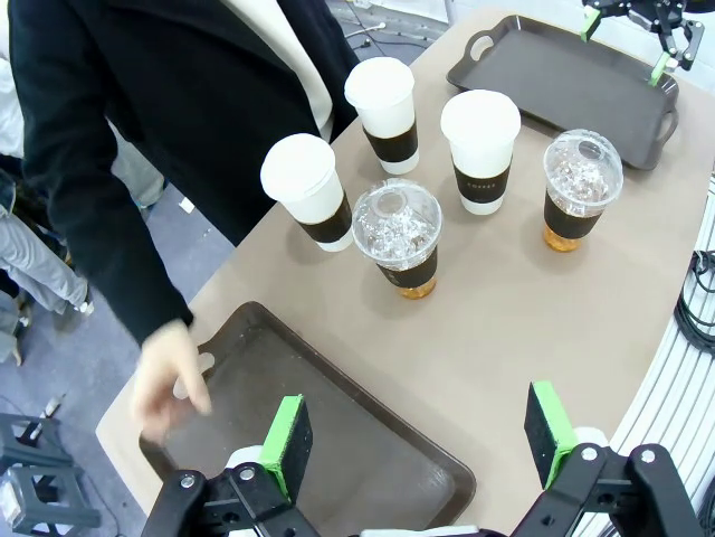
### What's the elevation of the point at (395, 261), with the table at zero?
Its height is 144 mm.

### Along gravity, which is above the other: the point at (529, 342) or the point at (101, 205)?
The point at (101, 205) is higher.

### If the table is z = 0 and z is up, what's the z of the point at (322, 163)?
Its height is 162 mm.

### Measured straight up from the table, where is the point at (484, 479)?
It's 0 mm up.

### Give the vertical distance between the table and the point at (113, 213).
Its height is 219 mm.

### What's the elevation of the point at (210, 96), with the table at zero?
It's 192 mm up.

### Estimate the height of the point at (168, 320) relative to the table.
Its height is 141 mm.

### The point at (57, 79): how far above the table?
Its height is 364 mm.

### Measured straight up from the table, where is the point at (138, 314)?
It's 165 mm up.

